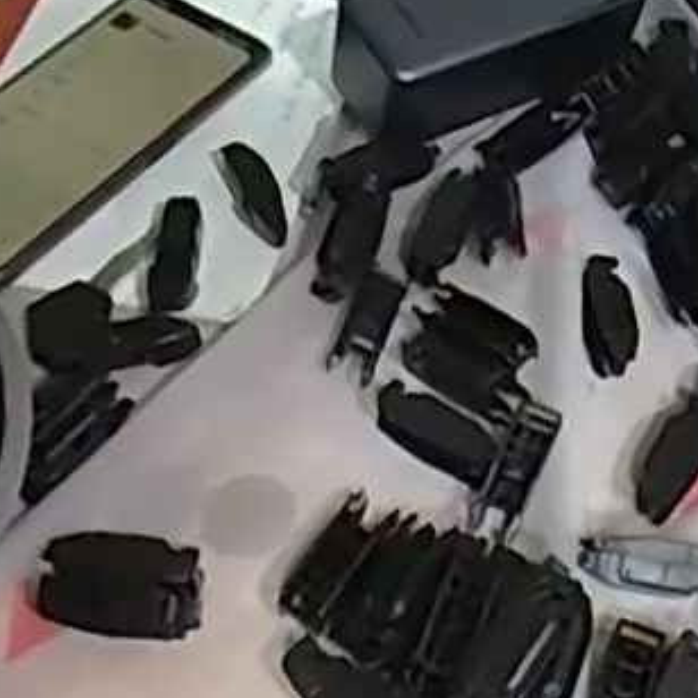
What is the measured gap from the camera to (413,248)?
19.58 inches

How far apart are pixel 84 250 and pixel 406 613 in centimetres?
20.4

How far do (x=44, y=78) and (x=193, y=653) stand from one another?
0.861ft

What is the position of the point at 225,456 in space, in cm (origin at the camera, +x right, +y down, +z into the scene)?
(-4.3, 3.8, 45.2)

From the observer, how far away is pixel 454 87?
1.681ft

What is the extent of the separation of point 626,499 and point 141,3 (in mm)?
306

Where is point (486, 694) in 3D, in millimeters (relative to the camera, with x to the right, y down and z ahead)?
(40, 102, 368)

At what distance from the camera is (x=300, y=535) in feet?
1.41

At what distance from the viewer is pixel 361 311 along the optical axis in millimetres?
475

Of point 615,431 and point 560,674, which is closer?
point 560,674

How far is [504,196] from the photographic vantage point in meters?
0.51

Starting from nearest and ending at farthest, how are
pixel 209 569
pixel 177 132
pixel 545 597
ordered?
pixel 545 597, pixel 209 569, pixel 177 132

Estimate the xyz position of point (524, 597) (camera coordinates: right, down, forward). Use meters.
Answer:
(0.052, 0.074, 0.375)

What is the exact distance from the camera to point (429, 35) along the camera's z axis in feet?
1.66

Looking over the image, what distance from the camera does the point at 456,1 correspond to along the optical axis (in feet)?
1.68

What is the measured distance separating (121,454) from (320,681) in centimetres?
11.3

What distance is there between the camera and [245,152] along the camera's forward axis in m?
0.52

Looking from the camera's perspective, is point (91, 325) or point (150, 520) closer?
point (150, 520)

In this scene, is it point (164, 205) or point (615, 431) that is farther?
point (164, 205)

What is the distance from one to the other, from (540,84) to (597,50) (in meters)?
0.03

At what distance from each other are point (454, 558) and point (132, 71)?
269mm

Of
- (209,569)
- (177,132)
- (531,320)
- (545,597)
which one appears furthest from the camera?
(177,132)

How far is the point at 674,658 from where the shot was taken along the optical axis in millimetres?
385
